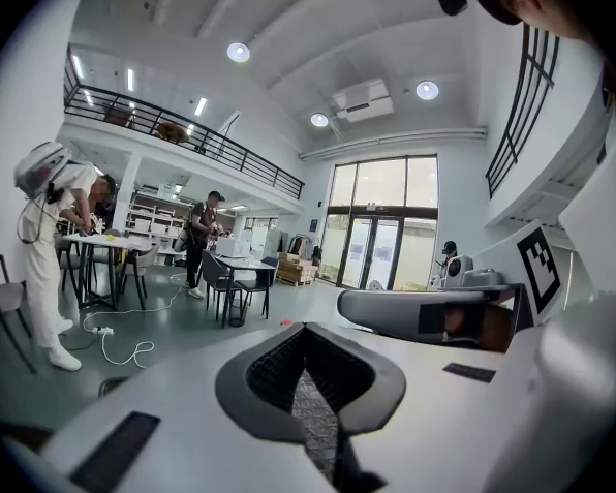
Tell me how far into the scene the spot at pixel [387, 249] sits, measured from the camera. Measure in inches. 163.5
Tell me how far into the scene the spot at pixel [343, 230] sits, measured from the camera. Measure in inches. 196.2
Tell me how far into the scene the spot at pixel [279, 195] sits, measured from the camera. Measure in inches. 193.3
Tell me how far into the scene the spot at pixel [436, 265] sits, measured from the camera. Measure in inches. 122.8
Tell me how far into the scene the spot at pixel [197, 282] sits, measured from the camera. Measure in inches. 83.0
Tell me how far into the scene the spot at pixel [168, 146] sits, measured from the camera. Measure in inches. 89.8
